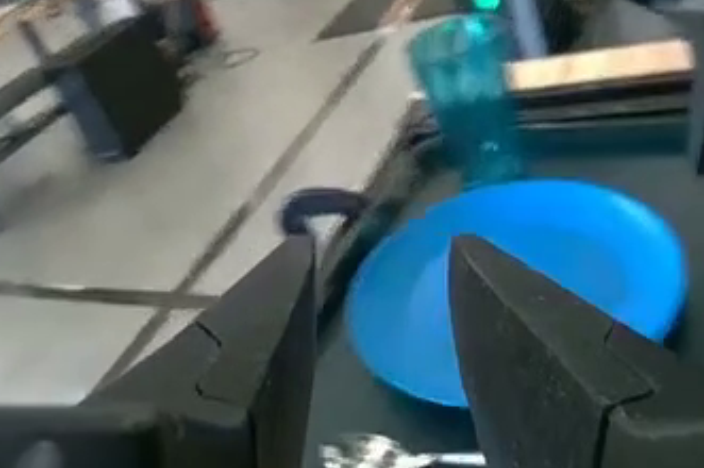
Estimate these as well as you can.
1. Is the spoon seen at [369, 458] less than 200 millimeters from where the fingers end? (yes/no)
No
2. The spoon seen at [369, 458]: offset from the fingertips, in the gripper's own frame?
15 millimeters right / 281 millimeters down / 249 millimeters forward
